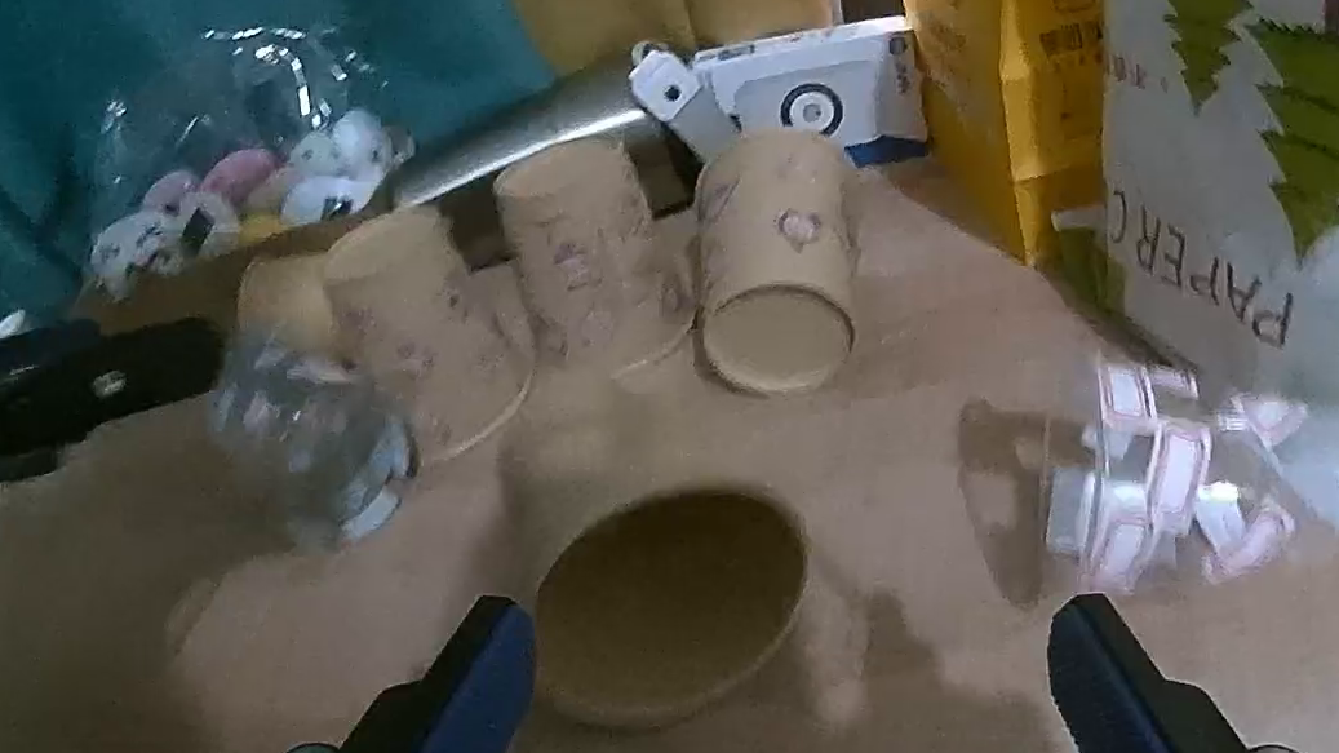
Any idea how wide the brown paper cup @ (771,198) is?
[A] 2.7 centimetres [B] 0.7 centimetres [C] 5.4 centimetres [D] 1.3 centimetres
C
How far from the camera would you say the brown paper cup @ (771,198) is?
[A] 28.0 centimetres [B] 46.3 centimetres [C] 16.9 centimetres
A
